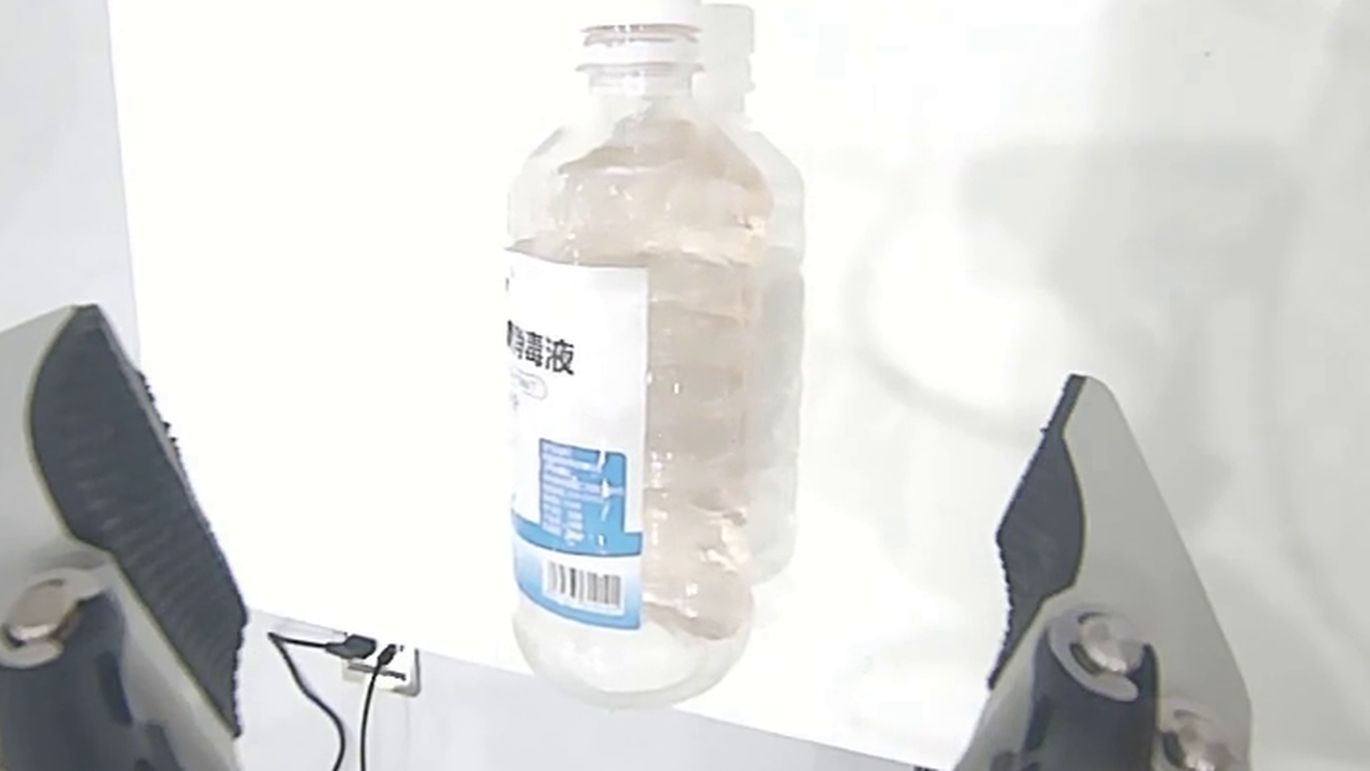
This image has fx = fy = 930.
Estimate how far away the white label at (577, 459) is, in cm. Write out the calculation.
Physical size ~ 8.6 cm
Endpoints: (577, 266), (577, 619)
Size in the image = 619 - 266 = 353 px
Depth = focal length * physical size / size in the image = 930 * 8.6 / 353 = 22.7 cm
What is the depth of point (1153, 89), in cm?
21.6
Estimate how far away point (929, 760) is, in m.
0.27
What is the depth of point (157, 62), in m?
0.31
